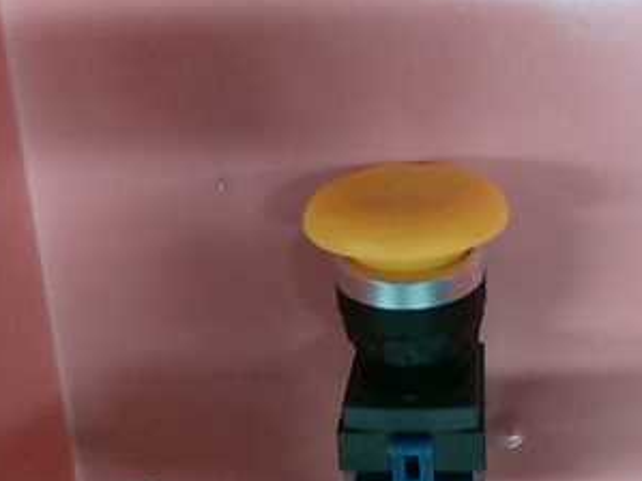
Prompt: What distance is the button from the camera at? Answer in a sentence. Don't guess: give skip if it isn't shown.
Response: As far as I can tell, the button is 0.159 m from the camera.

Prompt: Say the depth of point (x=533, y=325). Answer in a sentence.
Response: The z-distance from the camera to point (x=533, y=325) is 0.191 m.

